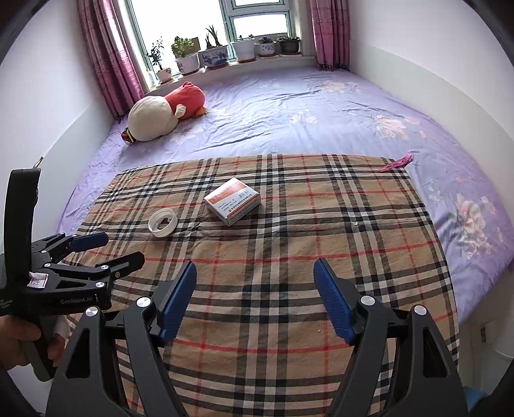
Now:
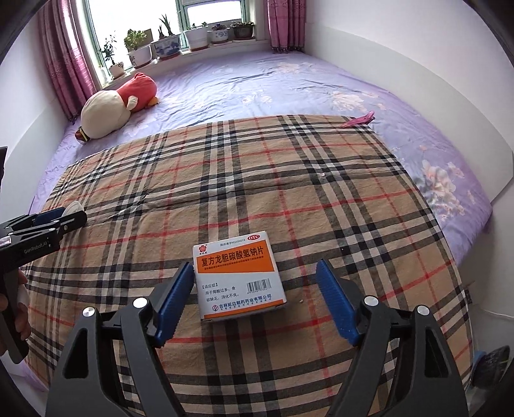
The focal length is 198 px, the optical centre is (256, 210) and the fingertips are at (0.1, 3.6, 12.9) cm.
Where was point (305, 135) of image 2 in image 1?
[345, 179]
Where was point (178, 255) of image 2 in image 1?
[226, 282]
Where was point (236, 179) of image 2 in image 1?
[282, 220]
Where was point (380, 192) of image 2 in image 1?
[403, 243]
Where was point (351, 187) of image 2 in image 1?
[378, 238]
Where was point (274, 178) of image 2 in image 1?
[313, 224]
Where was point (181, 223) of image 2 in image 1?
[231, 255]
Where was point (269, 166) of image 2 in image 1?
[310, 211]
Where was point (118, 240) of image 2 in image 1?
[172, 260]
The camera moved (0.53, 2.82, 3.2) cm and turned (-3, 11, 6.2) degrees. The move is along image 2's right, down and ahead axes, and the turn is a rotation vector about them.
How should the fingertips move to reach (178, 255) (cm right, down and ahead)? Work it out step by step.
In image 1: (226, 282)
Lens distortion: small
Corrected for the turn = (226, 282) rotated by (3, -11, -6.2) degrees = (194, 278)
Shift in y = 278 − 255 = 23 px
Pixels from centre = 278 − 210 = 68 px
Depth = (focal length × move down − pixels from centre × move ahead) / shift = (198 × 2.82 − 68 × 3.2) / 23 = (558.36 − 217.6) / 23 = 340.76 / 23 = 14.8 cm
Right of the camera ≈ -6.3 cm
Down from the camera ≈ 3.6 cm
Offset = (right, down, depth) − fingertips = (-6.3, 3.6, 14.8) − (0.1, 3.6, 12.9) = (-6.4, 0.0, 1.9) cm
Would the fingertips close on that exact spot? no
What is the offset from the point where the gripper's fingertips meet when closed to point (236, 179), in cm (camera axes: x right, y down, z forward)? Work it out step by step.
In image 1: (282, 220)
Lens distortion: small
Corrected for the turn = (282, 220) rotated by (3, -11, -6.2) degrees = (244, 209)
Shift in y = 209 − 179 = 30 px
Pixels from centre = 209 − 210 = -1 px
Depth = (focal length × move down − pixels from centre × move ahead) / shift = (198 × 2.82 − (-1) × 3.2) / 30 = (558.36 − (-3.2)) / 30 = 561.56 / 30 = 18.7 cm
Right of the camera = (x − centre x) × depth / focal length = (236 − 256) × 18.7 / 198 = -1.9 cm
Down from the camera = (y − centre y) × depth / focal length = (179 − 210) × 18.7 / 198 = -2.9 cm
Offset = (right, down, depth) − fingertips = (-1.9, -2.9, 18.7) − (0.1, 3.6, 12.9) = (-2.0, -6.5, 5.8) cm
Would the fingertips close on that exact spot? no
